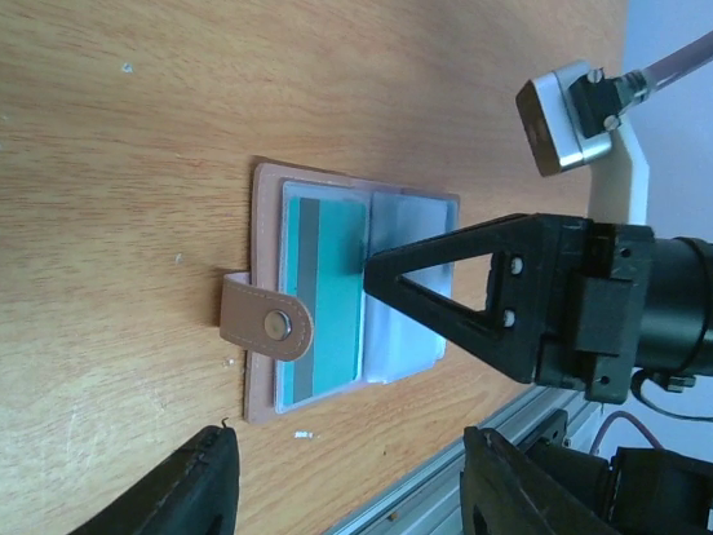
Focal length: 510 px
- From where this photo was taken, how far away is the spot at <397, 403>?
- 292mm
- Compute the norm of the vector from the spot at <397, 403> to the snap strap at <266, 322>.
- 150mm
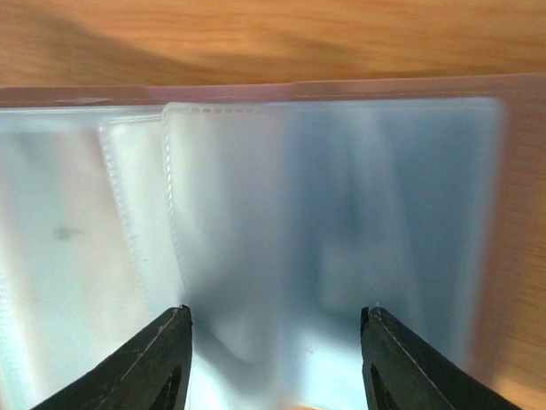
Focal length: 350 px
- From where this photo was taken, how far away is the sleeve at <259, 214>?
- 100mm
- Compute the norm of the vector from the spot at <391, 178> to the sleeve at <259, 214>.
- 37mm
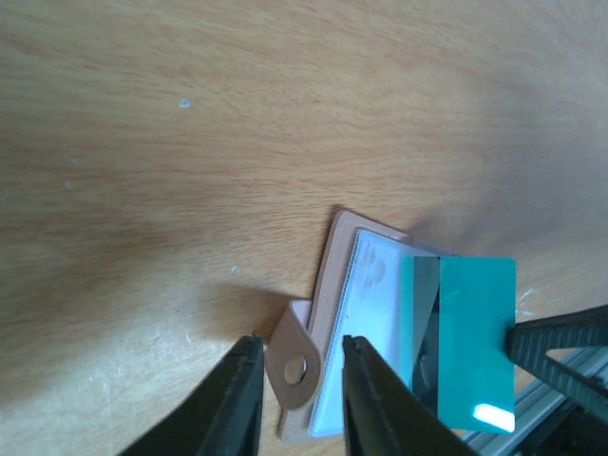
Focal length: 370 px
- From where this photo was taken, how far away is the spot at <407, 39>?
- 187mm
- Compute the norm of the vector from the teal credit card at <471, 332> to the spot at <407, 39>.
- 150mm
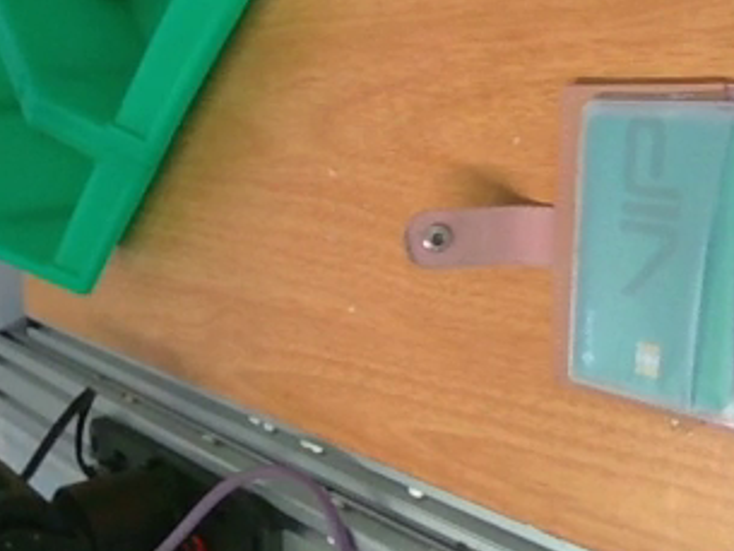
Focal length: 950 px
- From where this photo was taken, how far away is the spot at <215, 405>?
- 519mm
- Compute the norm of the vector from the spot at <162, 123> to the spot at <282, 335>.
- 119mm
